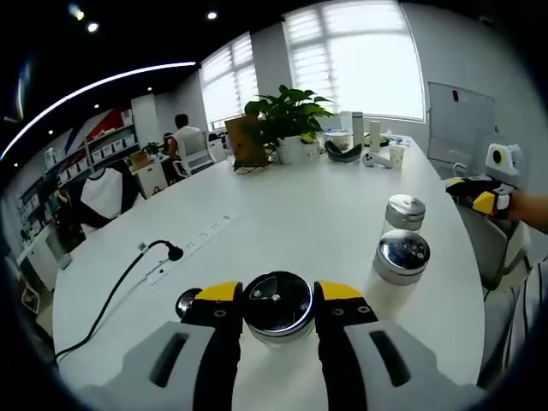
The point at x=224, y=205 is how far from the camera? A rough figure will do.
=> 0.5 m or so.
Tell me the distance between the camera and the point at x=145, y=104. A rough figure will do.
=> 3.2 m.
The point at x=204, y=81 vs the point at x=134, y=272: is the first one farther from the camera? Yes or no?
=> yes
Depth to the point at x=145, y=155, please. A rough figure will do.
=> Approximately 2.0 m.
